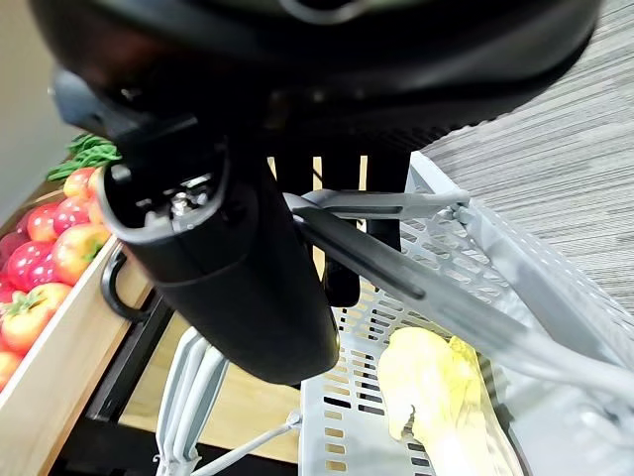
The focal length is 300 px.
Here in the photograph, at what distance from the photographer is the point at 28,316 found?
0.926 ft

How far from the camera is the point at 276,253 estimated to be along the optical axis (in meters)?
0.06

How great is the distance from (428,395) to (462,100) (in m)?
0.30

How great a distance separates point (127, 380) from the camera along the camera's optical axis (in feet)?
1.02

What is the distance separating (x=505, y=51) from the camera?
0.140 feet

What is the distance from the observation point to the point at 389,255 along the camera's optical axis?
0.264 feet

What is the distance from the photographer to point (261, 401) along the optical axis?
461 millimetres

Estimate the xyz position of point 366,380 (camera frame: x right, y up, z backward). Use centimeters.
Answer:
(5.6, -14.9, -33.2)

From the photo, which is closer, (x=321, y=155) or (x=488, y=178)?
(x=321, y=155)

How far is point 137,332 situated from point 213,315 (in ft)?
1.09

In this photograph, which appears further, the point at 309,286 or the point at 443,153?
the point at 443,153

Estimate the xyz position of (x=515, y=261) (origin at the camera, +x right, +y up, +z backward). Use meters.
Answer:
(0.100, -0.008, -0.151)

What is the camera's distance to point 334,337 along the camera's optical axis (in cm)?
8.8

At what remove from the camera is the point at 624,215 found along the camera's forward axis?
0.60 metres

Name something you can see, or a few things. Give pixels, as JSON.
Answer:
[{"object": "grey basket handle", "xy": [396, 262]}]

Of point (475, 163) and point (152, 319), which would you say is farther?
point (475, 163)

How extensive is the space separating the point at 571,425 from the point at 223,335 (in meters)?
0.30

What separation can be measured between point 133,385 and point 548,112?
1126 millimetres
